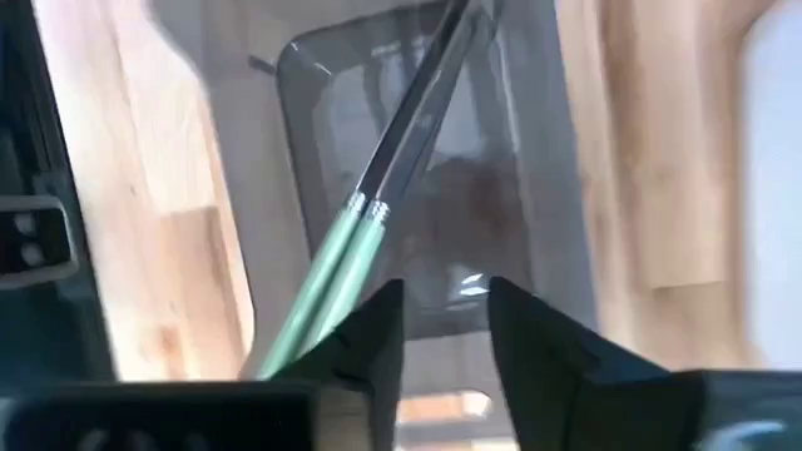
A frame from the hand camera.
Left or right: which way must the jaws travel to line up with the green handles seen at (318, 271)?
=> My answer: left.
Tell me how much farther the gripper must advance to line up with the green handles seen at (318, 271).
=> Close to 4.7 centimeters.
